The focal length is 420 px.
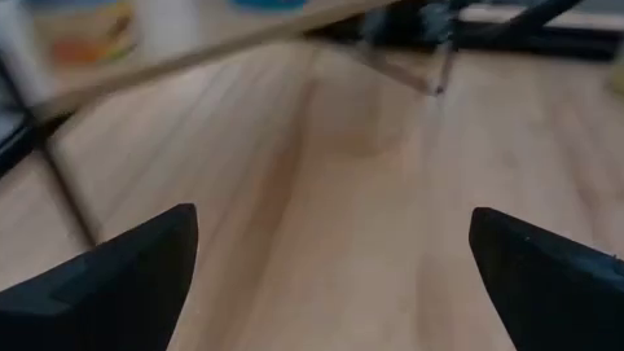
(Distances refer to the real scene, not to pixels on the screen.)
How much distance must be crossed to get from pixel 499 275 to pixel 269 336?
20.8 centimetres

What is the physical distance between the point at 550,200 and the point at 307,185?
0.698 ft

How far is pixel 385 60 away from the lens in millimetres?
564

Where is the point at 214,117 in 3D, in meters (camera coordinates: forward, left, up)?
(0.464, 0.109, 0.065)

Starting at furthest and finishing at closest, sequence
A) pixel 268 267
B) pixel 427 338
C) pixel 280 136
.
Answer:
pixel 280 136
pixel 268 267
pixel 427 338

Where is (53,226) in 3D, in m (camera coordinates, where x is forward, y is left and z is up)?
(0.346, 0.215, -0.042)

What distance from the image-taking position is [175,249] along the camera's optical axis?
9.1 centimetres

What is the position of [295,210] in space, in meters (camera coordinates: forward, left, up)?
(0.358, 0.014, -0.029)

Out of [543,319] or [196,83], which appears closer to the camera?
[543,319]

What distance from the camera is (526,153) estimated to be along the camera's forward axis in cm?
41.4

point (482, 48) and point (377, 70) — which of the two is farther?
point (482, 48)

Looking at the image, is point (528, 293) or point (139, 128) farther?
point (139, 128)

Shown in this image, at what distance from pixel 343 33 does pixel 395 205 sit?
0.35 meters

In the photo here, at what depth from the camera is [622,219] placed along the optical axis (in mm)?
349

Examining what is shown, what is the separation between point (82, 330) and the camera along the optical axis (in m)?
0.06

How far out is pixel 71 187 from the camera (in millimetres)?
380

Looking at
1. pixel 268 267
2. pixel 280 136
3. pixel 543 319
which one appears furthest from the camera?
pixel 280 136

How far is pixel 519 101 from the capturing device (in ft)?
1.60

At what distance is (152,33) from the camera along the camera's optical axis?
284mm

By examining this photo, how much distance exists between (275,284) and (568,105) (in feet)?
1.31

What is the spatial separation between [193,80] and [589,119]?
0.46 meters

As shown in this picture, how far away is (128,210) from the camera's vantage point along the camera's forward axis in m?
0.36

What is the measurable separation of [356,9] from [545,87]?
30.4cm
